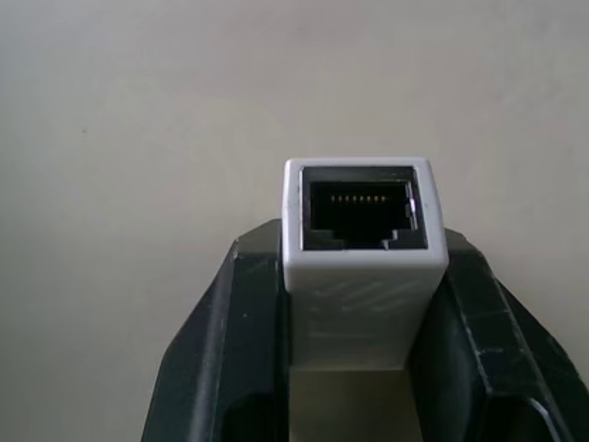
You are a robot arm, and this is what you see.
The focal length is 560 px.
What's the range from the camera to the spot at x=157, y=305, in centimeters?

10.4

What's the range from the camera to the spot at x=222, y=132, in centimeters?

12.2

What's the range from the camera to the spot at x=376, y=226, in centimeters?

8.0

What's the range from the camera to the spot at x=536, y=48, in centimeters?

12.9

What's the range from the camera to the spot at x=514, y=325, in centimeters?

6.7

What's the range from the camera to the spot at x=239, y=278, in centimeters?

7.2

Please estimate how far the spot at x=157, y=305 lies from the spot at x=514, y=325. (in centimeters)

6.4

